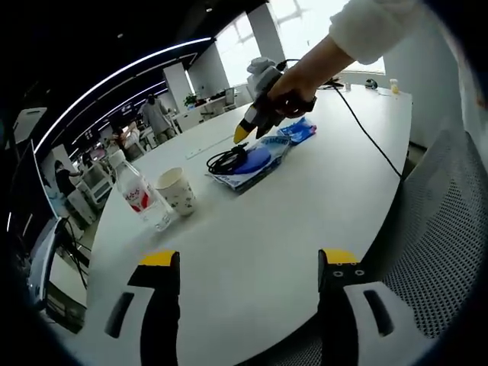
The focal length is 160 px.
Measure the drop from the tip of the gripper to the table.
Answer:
The tips are 8.2 cm up.
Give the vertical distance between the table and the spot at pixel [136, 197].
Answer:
It's 9.3 cm up.
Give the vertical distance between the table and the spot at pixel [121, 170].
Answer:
It's 14.5 cm up.
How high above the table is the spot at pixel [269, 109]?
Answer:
Its height is 12.4 cm.
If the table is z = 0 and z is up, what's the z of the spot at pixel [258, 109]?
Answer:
It's 13.0 cm up.
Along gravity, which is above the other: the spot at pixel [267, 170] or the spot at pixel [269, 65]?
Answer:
It's the spot at pixel [269, 65].
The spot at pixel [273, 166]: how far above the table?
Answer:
It's 0.0 cm up.
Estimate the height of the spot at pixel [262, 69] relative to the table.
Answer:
It's 20.8 cm up.
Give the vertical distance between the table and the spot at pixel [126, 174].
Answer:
Its height is 13.4 cm.
